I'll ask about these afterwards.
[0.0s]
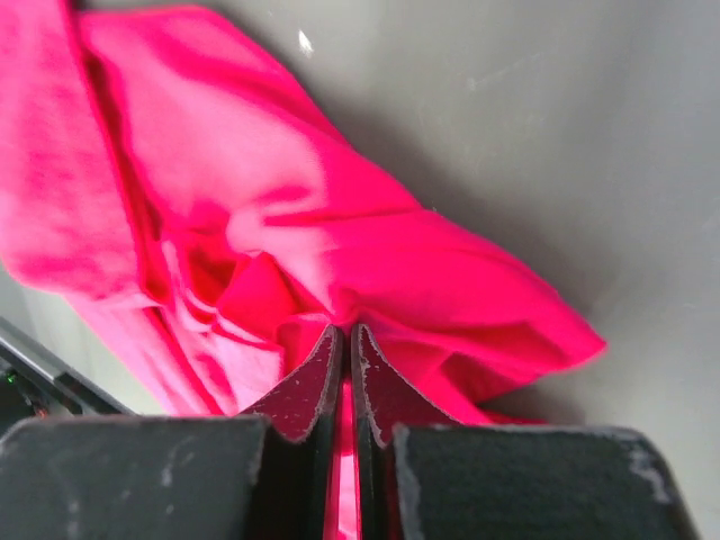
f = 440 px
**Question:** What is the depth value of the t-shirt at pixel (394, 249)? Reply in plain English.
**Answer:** The camera sees the t-shirt at pixel (394, 249) at a depth of 14.5 centimeters.

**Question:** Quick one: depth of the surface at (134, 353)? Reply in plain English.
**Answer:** By my estimate, the surface at (134, 353) is 26.4 centimeters from the camera.

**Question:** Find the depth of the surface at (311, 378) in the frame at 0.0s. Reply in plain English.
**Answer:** From where the picture was taken, the surface at (311, 378) in the frame at 0.0s is about 9.6 centimeters away.

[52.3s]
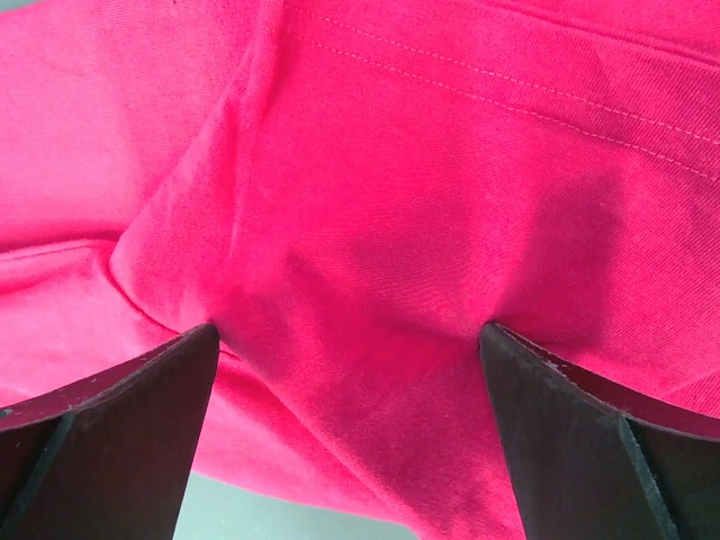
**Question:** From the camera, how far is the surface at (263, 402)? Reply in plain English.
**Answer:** Relative to the camera, the surface at (263, 402) sits at a depth of 16.1 centimeters.

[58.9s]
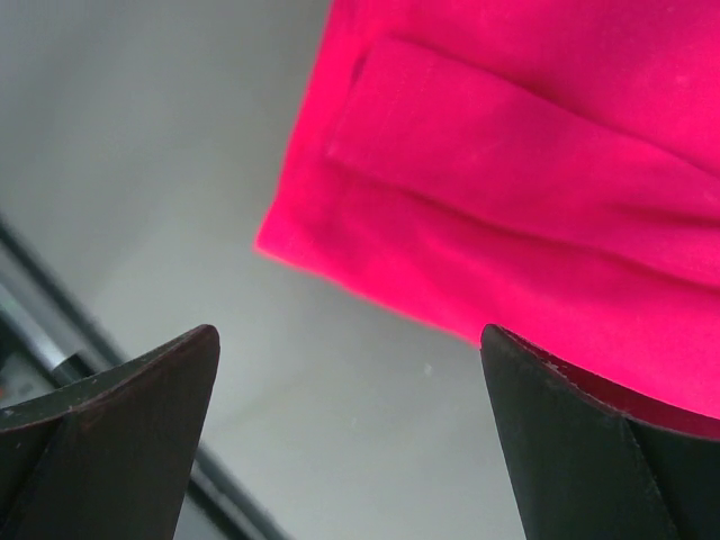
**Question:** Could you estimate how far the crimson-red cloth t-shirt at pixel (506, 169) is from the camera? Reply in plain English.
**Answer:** The camera is separated from the crimson-red cloth t-shirt at pixel (506, 169) by 16.5 centimeters.

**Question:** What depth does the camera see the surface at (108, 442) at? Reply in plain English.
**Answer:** From the viewpoint of this photo, the surface at (108, 442) is 8.2 centimeters away.

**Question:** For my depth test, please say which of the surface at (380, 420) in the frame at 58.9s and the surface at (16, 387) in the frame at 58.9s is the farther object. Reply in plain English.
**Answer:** Of the pair the surface at (380, 420) in the frame at 58.9s and the surface at (16, 387) in the frame at 58.9s, the one farther out is the surface at (16, 387) in the frame at 58.9s.

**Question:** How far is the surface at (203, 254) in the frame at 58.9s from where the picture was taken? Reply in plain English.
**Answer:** From the lens, the surface at (203, 254) in the frame at 58.9s is about 21.5 centimeters away.

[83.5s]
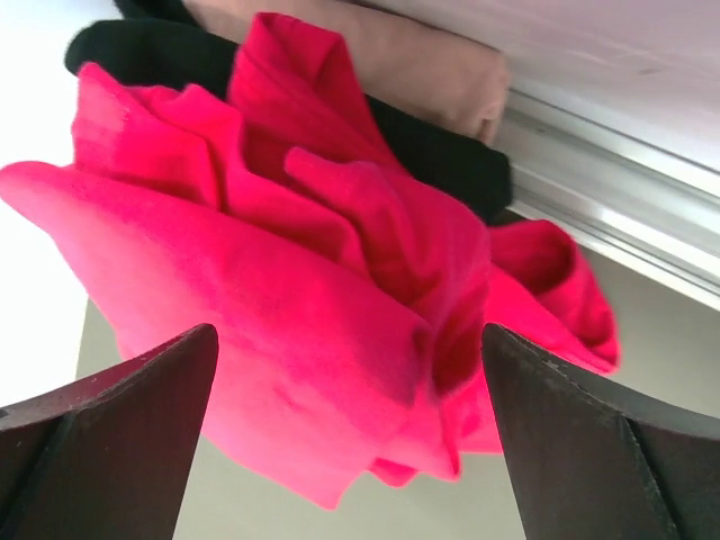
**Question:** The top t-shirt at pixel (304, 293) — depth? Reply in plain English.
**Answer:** Measured from the camera, the top t-shirt at pixel (304, 293) is 14.7 centimeters away.

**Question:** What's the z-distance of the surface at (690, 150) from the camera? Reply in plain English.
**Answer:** The image puts the surface at (690, 150) at a depth of 19.2 centimeters.

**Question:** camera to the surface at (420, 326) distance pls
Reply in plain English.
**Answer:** The camera sees the surface at (420, 326) at a depth of 14.5 centimeters.

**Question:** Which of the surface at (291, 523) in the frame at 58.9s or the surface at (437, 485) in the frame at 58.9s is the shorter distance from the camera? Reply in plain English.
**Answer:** Of the surface at (291, 523) in the frame at 58.9s and the surface at (437, 485) in the frame at 58.9s, the camera is closer to the surface at (437, 485) in the frame at 58.9s.

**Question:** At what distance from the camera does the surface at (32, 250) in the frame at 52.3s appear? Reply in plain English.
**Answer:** The range from the camera to the surface at (32, 250) in the frame at 52.3s is 17.5 centimeters.

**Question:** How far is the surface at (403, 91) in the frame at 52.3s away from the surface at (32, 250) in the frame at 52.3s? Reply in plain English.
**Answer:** The distance separating the surface at (403, 91) in the frame at 52.3s and the surface at (32, 250) in the frame at 52.3s is roughly 15.8 centimeters.

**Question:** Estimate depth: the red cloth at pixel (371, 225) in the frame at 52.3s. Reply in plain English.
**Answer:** The range from the camera to the red cloth at pixel (371, 225) in the frame at 52.3s is 13.8 centimeters.

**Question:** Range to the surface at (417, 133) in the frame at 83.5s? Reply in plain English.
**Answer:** Seen from the camera, the surface at (417, 133) in the frame at 83.5s lies at a depth of 17.7 centimeters.

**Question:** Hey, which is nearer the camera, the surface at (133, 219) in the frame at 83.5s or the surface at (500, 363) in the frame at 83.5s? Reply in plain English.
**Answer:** Between the surface at (133, 219) in the frame at 83.5s and the surface at (500, 363) in the frame at 83.5s, the one closer to the camera is the surface at (500, 363) in the frame at 83.5s.

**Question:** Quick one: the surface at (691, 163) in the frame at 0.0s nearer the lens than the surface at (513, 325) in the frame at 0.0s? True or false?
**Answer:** true

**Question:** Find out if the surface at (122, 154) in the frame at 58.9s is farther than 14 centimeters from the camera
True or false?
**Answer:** true

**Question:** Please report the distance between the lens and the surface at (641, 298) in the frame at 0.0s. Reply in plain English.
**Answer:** By my estimate, the surface at (641, 298) in the frame at 0.0s is 13.6 centimeters from the camera.

